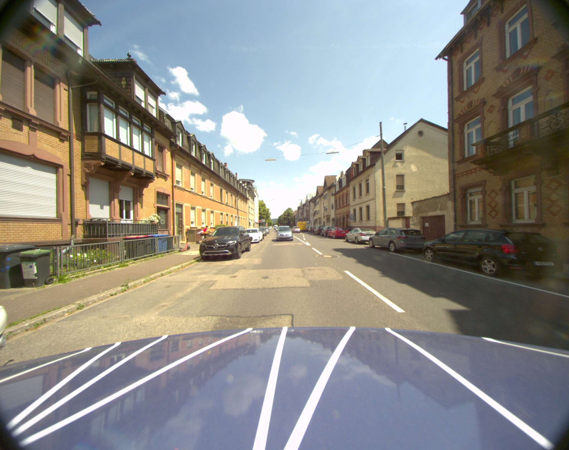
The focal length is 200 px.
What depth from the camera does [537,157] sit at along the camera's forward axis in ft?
24.0

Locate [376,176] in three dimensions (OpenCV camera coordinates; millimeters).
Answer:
(10150, -5569, 22217)

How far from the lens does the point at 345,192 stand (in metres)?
33.4

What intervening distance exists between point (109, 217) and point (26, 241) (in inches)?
134

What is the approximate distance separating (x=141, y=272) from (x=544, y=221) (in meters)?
15.5

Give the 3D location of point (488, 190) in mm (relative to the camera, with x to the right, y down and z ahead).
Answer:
(9990, -1791, 9820)

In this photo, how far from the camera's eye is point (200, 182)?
20.4m

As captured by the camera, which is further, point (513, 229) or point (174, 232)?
point (174, 232)

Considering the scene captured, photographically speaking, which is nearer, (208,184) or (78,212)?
(78,212)

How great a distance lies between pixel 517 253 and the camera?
5399 millimetres

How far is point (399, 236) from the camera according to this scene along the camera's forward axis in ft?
36.4

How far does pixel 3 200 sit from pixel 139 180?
5.73 m

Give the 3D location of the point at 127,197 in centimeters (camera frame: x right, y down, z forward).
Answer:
(-896, -171, 1134)

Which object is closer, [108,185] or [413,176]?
[108,185]

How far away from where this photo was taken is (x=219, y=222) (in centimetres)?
2549

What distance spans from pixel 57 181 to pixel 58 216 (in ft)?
4.45

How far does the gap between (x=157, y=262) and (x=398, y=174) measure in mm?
23854

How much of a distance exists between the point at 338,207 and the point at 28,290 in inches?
1472

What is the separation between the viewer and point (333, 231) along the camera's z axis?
2426 cm

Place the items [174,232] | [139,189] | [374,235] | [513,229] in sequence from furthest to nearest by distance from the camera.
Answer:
[174,232], [374,235], [139,189], [513,229]

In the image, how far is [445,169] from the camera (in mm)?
22284

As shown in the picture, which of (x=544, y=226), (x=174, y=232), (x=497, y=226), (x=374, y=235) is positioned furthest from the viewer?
(x=174, y=232)

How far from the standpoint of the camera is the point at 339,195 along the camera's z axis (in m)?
37.4
